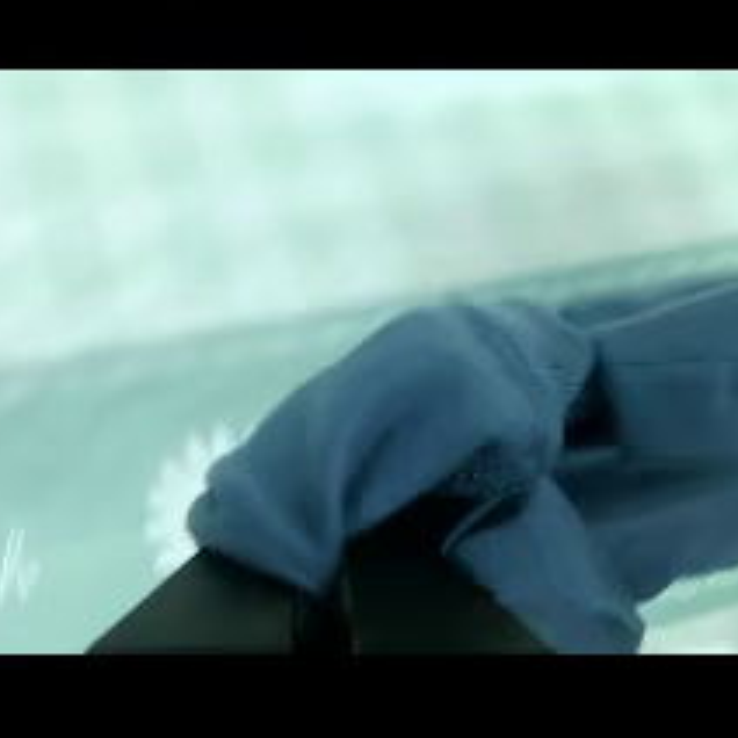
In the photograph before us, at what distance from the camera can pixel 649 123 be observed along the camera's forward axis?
2.218ft

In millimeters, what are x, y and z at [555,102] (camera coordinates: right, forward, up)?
(149, 676, 213)

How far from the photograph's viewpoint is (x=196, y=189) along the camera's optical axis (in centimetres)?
57.9

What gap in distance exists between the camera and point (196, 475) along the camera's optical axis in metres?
0.51

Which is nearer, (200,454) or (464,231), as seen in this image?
(200,454)

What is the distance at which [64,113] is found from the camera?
1.882 feet

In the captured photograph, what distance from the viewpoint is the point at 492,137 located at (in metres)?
0.65

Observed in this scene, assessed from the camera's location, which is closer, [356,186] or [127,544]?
[127,544]

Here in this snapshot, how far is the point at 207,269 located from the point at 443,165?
20.0 centimetres

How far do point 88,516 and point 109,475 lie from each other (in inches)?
1.08

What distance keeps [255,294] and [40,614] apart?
0.24m

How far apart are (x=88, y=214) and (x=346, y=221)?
177 millimetres

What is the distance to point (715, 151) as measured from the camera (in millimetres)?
681

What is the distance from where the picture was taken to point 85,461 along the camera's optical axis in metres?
0.50

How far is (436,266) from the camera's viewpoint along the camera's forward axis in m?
0.60

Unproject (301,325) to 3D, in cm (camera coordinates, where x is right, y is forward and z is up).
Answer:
(-4.5, 55.9, 2.9)

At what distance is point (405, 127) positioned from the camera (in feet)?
2.09

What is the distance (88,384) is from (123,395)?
0.02 meters

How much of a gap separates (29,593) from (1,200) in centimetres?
25.7

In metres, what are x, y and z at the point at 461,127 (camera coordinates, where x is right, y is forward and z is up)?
(0.071, 0.649, 0.187)
